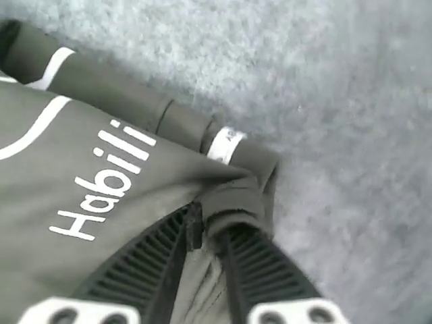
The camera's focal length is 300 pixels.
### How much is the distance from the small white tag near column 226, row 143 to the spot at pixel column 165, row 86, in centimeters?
The distance is about 4.0 cm.

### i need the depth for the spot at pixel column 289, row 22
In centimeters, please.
Depth: 13.5 cm.

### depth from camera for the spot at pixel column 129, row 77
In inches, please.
About 5.5 in from the camera.

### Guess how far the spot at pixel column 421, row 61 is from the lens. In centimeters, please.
It's 13.9 cm away.

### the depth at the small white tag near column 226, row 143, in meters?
It's roughly 0.132 m from the lens.

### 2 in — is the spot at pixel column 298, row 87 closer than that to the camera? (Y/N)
N

